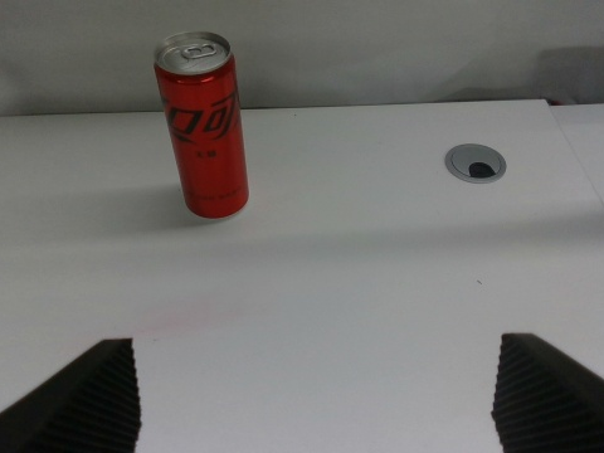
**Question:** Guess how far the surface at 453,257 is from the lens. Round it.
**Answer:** 47 cm

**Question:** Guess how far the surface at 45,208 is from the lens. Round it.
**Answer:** 50 cm

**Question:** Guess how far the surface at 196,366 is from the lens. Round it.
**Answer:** 39 cm

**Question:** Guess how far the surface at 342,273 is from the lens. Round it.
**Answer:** 45 cm

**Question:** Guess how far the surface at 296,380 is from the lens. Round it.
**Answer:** 38 cm

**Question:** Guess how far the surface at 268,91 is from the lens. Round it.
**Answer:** 63 cm

